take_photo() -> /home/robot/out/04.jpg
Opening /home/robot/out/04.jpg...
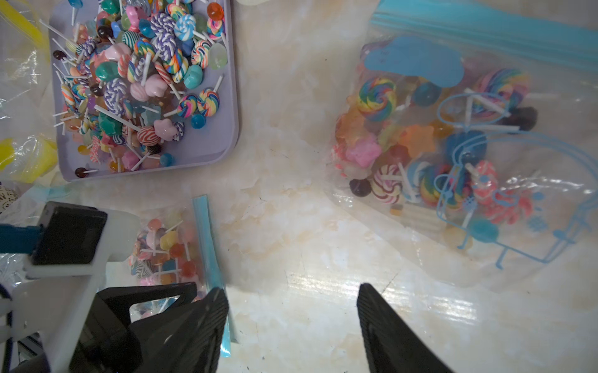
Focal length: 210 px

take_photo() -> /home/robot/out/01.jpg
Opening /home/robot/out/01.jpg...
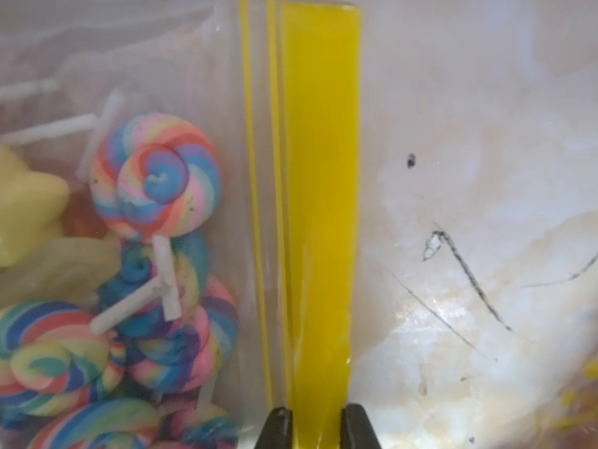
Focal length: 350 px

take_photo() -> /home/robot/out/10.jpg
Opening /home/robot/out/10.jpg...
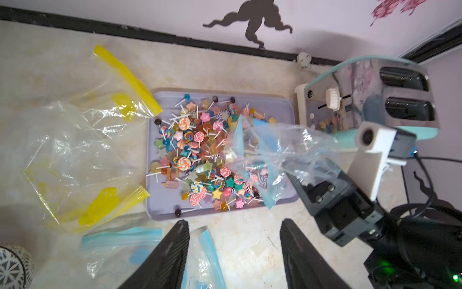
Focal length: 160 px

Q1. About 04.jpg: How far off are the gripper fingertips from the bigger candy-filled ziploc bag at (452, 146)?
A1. Around 13.2 centimeters.

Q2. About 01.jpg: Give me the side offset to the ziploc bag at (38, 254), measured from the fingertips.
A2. Left 5.6 centimeters.

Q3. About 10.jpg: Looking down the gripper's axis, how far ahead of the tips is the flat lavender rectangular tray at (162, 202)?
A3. Around 19.1 centimeters.

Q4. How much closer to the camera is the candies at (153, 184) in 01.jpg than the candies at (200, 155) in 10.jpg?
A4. 27.6 centimeters.

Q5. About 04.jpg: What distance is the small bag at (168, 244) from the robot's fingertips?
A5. Around 23.9 centimeters.

